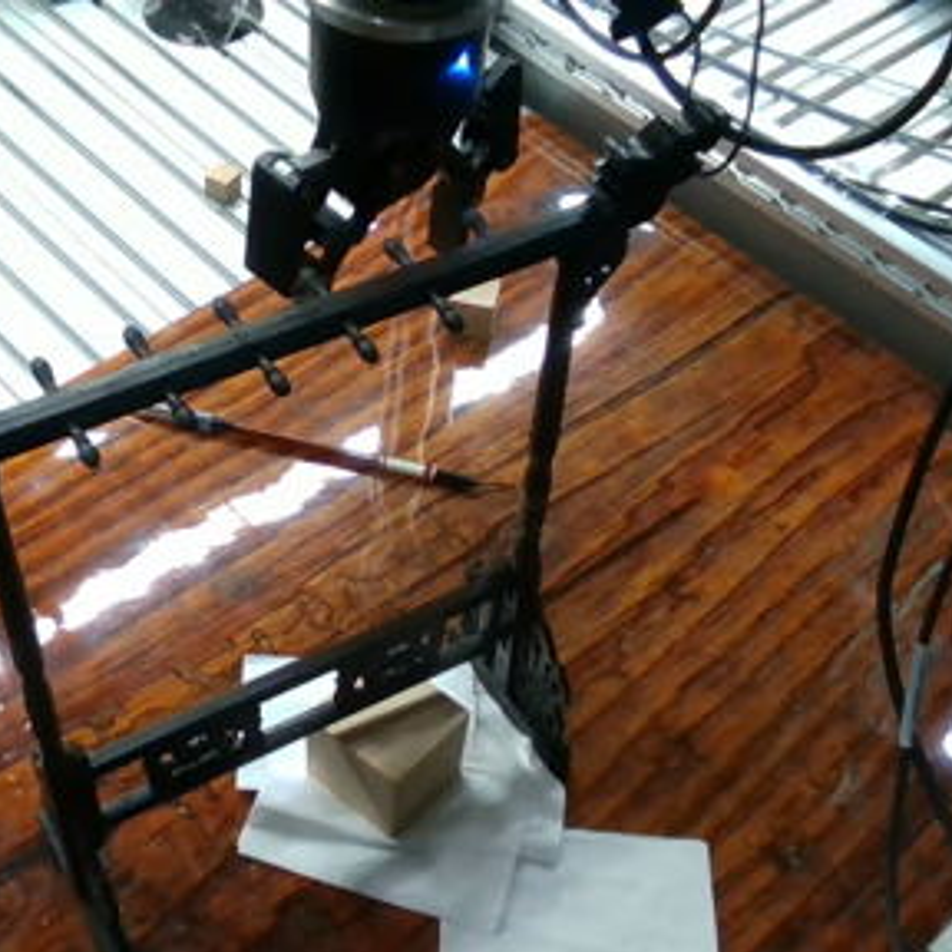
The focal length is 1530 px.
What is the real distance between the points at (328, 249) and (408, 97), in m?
0.082
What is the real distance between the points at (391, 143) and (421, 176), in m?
0.034
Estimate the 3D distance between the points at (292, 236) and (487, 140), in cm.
13.6
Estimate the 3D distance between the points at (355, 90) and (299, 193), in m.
0.047
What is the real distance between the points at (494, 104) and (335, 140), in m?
0.092
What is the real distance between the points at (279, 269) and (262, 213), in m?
0.025
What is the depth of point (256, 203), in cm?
65.6
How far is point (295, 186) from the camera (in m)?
0.634
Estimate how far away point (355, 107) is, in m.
0.627
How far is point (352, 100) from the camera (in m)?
0.626
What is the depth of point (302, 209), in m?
0.645
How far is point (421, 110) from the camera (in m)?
0.625
